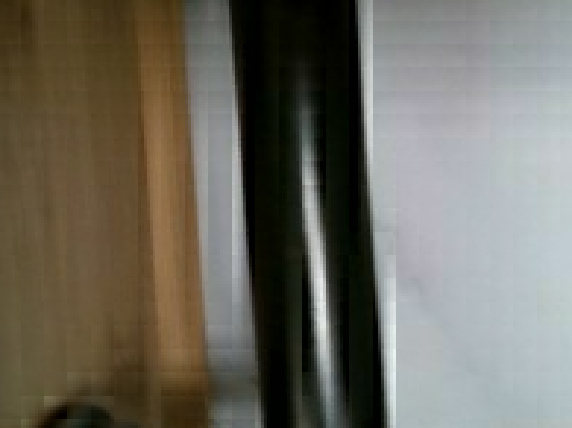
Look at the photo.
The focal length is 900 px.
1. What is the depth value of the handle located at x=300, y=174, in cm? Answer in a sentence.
The camera is separated from the handle located at x=300, y=174 by 14.3 cm.
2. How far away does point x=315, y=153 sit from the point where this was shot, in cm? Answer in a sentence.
The z-distance from the camera to point x=315, y=153 is 14.2 cm.
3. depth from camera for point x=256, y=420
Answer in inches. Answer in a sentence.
The range from the camera to point x=256, y=420 is 9.3 in.
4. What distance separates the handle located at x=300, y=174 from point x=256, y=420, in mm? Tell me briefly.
Straight-line distance, the handle located at x=300, y=174 to point x=256, y=420: 111 mm.
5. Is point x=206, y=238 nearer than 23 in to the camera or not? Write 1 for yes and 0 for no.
1
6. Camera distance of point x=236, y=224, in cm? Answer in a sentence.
From the lens, point x=236, y=224 is about 23.3 cm away.
